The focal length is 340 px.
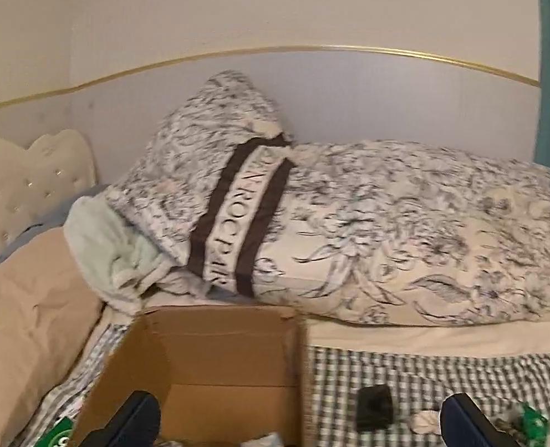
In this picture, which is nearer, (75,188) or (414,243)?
(414,243)

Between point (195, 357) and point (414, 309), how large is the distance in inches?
14.98

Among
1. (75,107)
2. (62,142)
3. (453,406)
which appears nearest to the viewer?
(453,406)

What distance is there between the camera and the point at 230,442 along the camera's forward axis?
1.233ft

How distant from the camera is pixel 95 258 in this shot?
2.134 feet

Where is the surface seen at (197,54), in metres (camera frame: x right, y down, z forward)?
(-0.321, -0.715, 1.274)

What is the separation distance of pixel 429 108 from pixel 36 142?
1.596 m

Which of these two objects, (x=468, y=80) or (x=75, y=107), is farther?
(x=75, y=107)

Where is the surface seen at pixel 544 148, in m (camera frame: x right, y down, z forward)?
(1.075, -0.383, 1.068)

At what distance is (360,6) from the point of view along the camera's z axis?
106.4 centimetres

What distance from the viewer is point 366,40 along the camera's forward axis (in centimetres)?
110.8

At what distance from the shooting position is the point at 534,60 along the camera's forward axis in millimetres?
931

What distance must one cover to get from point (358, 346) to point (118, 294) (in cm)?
48.1

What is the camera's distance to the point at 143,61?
133.4 centimetres

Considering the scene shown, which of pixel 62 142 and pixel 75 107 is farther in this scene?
pixel 75 107

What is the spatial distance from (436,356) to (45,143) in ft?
5.348

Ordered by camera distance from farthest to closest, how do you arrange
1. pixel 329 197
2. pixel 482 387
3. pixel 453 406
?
pixel 329 197
pixel 482 387
pixel 453 406

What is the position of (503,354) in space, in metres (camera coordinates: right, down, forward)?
(0.416, 0.217, 0.485)

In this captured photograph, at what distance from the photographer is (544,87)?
962 mm

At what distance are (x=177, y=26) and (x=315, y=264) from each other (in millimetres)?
1246

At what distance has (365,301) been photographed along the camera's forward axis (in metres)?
0.566

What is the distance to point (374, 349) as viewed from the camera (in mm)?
538

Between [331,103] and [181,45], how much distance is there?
0.673 metres
